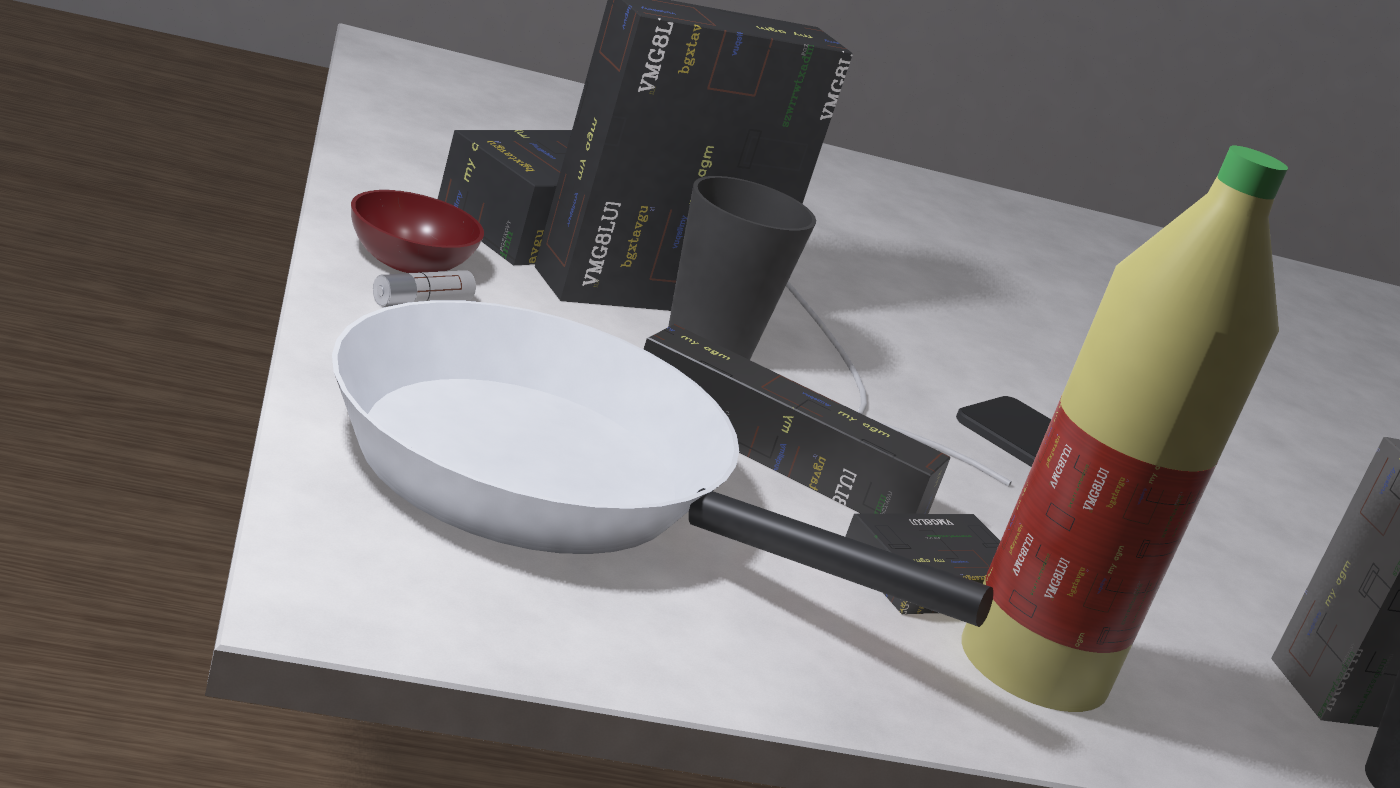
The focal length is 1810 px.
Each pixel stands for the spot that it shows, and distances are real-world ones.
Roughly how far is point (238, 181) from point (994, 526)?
2067mm

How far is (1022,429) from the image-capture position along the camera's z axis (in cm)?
130.8

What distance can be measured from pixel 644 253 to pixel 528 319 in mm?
177

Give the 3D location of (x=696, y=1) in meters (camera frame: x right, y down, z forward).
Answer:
(-0.007, -0.803, 3.709)

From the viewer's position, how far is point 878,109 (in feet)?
12.822

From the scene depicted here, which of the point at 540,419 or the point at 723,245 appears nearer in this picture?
the point at 540,419

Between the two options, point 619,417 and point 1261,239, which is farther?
point 619,417

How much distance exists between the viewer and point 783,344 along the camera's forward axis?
4.406 feet

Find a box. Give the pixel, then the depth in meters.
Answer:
[808, 431], 1.132 meters

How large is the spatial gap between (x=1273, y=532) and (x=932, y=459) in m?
0.321

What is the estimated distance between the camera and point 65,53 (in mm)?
3255

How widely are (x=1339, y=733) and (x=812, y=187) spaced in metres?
0.808

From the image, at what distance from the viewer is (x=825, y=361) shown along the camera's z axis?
4.387 feet

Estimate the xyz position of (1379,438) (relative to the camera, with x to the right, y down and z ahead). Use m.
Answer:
(0.578, 0.038, 1.543)

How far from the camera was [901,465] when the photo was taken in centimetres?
111.0

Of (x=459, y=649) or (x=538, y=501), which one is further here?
(x=538, y=501)

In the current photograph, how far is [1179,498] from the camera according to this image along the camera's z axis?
0.938 m

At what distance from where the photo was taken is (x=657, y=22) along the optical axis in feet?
3.980
